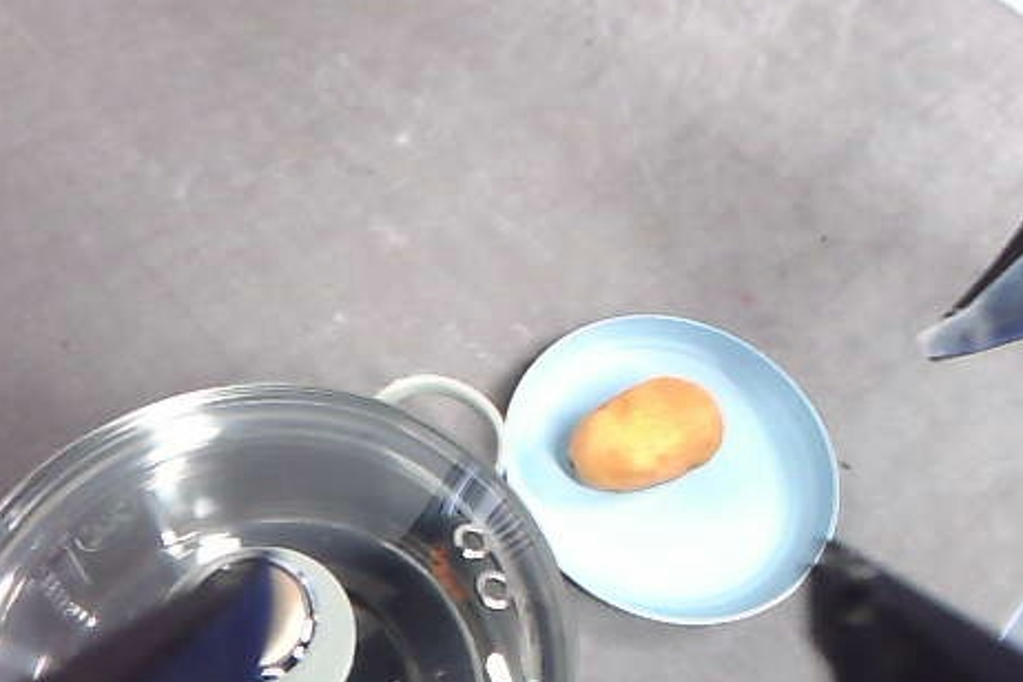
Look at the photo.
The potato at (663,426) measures 5.6cm across.
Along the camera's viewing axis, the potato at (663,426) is 56.6cm out.
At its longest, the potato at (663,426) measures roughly 8.9cm.
